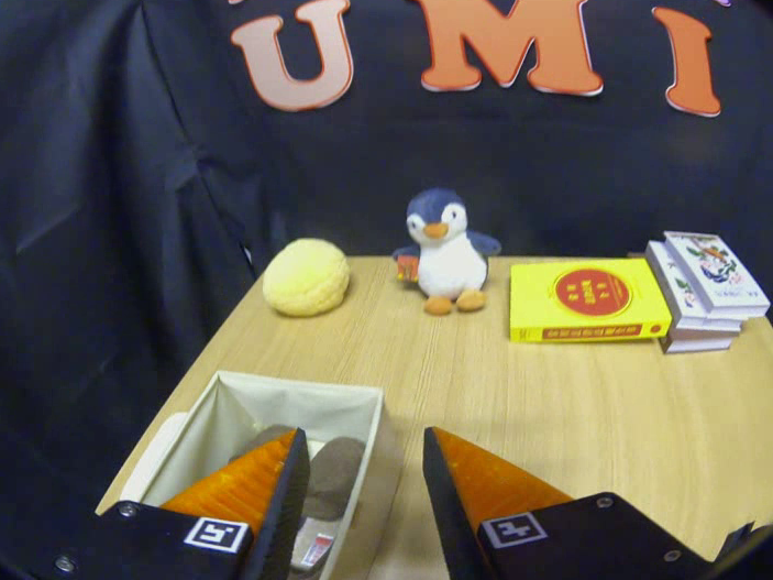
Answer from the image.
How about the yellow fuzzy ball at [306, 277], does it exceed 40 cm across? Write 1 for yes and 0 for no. 0
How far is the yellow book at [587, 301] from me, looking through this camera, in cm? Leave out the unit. 48.7
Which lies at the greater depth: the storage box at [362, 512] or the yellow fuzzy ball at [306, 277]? yellow fuzzy ball
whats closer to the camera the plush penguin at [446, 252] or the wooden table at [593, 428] wooden table
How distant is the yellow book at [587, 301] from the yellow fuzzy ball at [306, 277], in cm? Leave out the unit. 46.9
